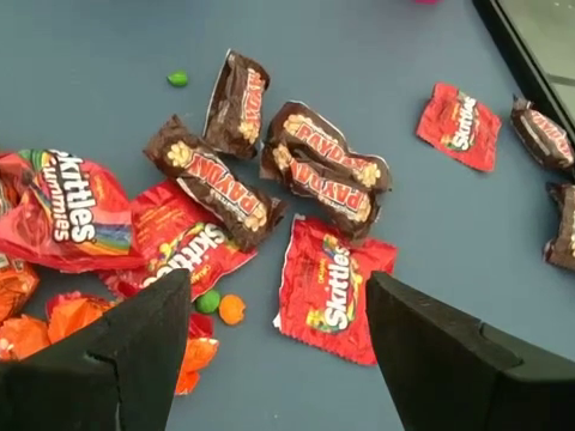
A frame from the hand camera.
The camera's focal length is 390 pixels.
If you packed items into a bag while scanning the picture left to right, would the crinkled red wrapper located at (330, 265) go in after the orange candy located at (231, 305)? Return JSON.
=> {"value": "yes"}
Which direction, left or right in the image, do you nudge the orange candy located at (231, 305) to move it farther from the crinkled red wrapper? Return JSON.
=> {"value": "left"}
